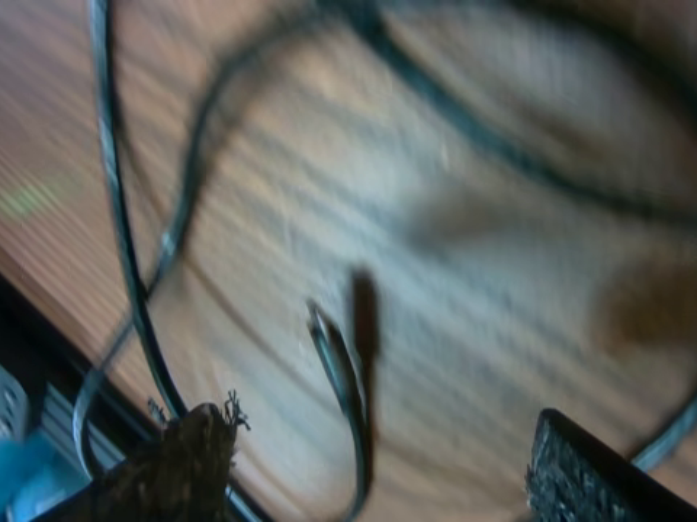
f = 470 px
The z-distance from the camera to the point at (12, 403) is 24 cm.
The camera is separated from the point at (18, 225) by 22 cm.
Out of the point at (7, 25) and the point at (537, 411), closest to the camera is the point at (537, 411).
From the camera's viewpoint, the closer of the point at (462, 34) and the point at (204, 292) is the point at (462, 34).
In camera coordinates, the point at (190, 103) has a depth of 13 cm.
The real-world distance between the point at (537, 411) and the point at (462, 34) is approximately 9 cm.
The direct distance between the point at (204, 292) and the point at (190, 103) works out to 7 cm.
